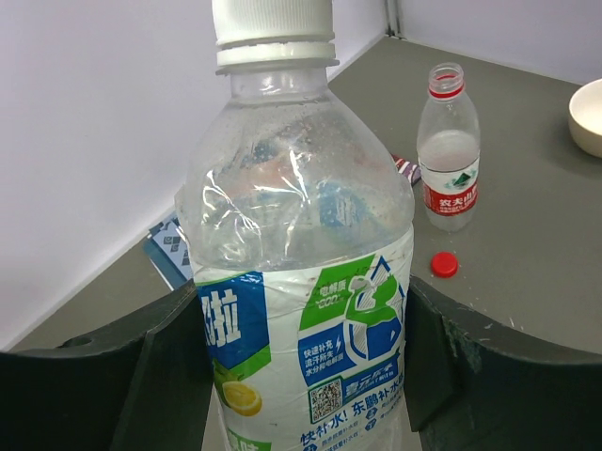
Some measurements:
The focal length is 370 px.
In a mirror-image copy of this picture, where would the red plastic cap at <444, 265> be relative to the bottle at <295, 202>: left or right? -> left
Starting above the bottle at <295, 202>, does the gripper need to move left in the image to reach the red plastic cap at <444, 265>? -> no
